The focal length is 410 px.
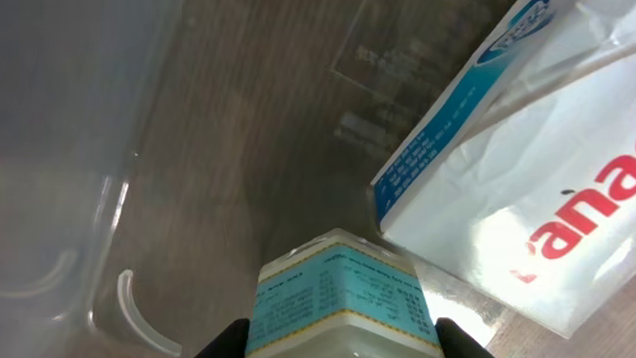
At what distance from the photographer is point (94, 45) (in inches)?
3.57

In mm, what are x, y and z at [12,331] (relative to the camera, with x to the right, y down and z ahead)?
(-88, 44, 123)

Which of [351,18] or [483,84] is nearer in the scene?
[483,84]

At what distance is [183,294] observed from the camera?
0.12 metres

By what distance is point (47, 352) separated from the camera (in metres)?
0.13

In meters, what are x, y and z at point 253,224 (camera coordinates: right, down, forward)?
(-0.016, 0.012, 0.107)

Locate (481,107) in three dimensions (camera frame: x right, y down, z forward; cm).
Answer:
(2.5, -1.1, 6.1)

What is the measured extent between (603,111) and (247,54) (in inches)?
2.65

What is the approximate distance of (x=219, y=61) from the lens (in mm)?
91

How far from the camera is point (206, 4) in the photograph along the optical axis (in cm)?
8.7

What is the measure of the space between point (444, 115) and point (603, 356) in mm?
109

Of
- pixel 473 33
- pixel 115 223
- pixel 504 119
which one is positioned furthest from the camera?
pixel 115 223

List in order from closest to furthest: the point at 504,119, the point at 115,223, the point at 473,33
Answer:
the point at 504,119, the point at 473,33, the point at 115,223

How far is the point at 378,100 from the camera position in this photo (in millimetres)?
92

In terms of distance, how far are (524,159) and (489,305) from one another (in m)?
0.07

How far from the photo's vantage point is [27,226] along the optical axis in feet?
0.36

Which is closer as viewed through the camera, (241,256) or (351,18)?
(351,18)

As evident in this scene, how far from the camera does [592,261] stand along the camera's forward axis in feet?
0.22

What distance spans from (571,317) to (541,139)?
41 mm

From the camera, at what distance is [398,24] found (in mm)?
86

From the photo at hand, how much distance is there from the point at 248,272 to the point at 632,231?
3.44 inches

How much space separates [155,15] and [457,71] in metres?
0.06

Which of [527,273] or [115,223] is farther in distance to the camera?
[115,223]
